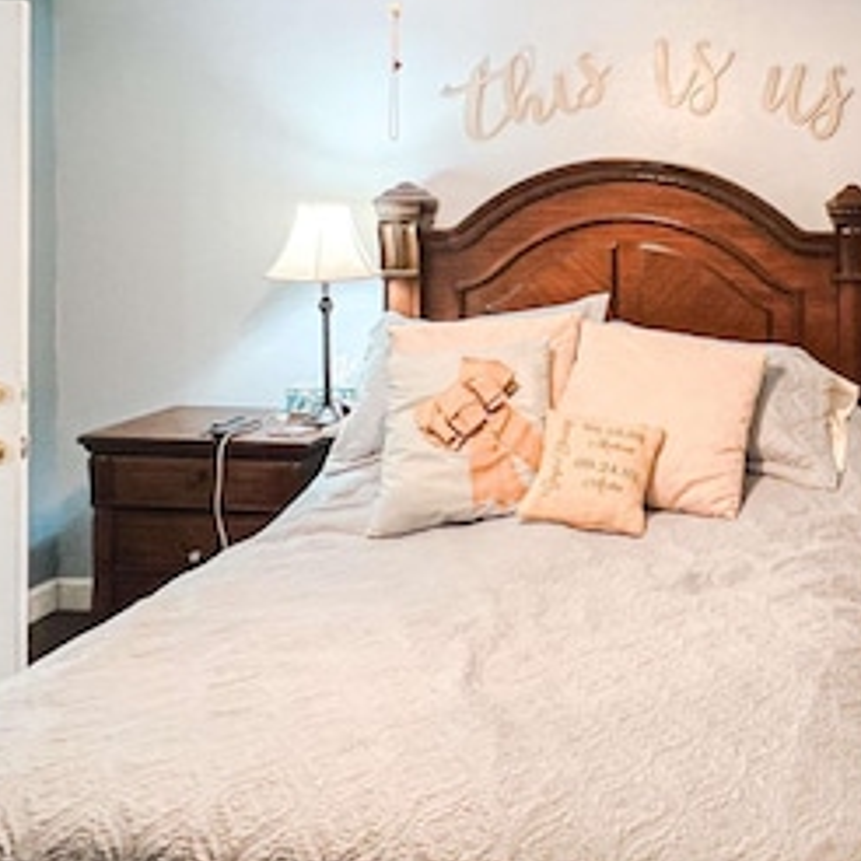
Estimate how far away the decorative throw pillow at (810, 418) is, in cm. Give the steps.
Opposite edges: (807, 353), (787, 483)
Actual size ~ 35.1 cm
Size in pixels = sqrt((807 - 787)**2 + (483 - 353)**2) = 132 px
Focal length ~ 1230 px
Distance = focal length * actual size / size in pixels = 1230 * 35.1 / 132 = 327.1 cm
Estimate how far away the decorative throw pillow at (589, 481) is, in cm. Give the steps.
Opposite edges: (519, 502), (646, 523)
Actual size ~ 30.0 cm
Size in pixels = sqrt((646 - 519)**2 + (523 - 502)**2) = 129 px
Distance = focal length * actual size / size in pixels = 1230 * 30.0 / 129 = 286.0 cm
